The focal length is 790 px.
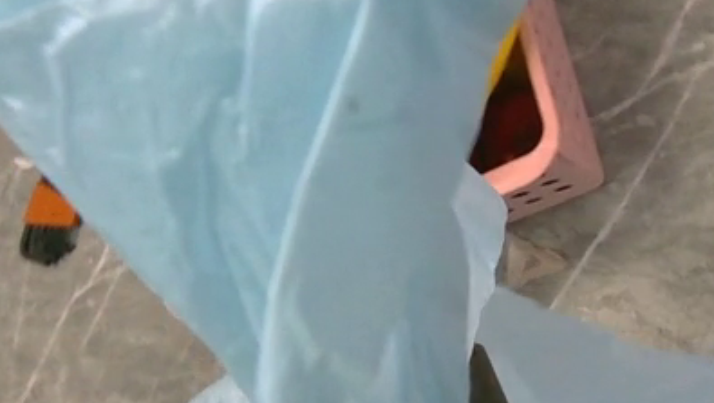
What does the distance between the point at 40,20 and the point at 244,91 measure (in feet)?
0.058

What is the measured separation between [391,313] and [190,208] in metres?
0.020

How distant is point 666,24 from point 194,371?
330 millimetres

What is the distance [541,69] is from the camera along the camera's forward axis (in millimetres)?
293

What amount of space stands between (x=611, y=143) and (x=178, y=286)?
0.316 metres

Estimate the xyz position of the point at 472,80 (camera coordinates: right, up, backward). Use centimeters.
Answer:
(1.1, 1.1, -7.2)

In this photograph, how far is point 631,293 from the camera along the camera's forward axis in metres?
0.337

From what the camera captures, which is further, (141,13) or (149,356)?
(149,356)

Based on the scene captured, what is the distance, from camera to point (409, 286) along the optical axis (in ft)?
0.230

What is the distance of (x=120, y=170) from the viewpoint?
0.072 m

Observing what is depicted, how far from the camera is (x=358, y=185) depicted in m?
0.067

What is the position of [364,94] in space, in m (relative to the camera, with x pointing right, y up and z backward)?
(0.001, 0.009, -0.066)

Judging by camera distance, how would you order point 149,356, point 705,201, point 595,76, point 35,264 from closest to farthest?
point 705,201, point 595,76, point 149,356, point 35,264

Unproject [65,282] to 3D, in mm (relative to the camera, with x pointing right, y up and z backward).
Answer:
(-195, -57, -570)

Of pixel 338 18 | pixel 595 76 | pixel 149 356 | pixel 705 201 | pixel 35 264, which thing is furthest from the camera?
pixel 35 264

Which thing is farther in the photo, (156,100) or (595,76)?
(595,76)

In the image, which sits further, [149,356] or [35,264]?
[35,264]

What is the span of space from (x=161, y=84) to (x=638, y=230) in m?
0.309

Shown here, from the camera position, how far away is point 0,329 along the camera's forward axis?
0.604m

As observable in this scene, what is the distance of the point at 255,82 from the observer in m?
0.067

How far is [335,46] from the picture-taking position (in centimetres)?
6.5

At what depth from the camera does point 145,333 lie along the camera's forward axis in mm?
515

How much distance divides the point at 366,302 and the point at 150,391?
46.5 centimetres
